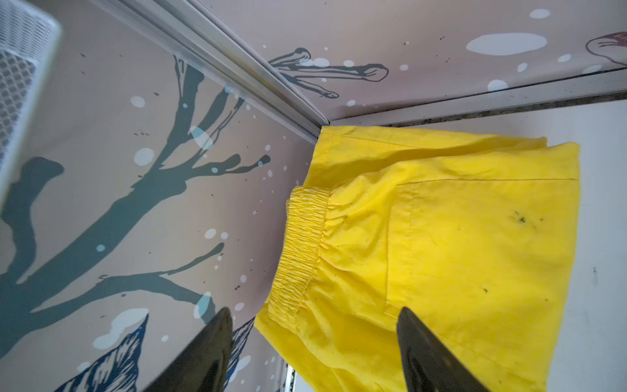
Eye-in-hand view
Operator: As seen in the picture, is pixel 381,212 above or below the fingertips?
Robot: above
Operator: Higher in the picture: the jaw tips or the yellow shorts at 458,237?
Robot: the yellow shorts at 458,237
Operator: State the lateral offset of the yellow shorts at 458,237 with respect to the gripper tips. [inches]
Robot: 5.4 inches to the right
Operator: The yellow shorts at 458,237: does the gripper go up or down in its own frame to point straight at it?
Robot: down
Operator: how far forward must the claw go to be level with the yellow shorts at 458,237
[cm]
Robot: 10.1 centimeters
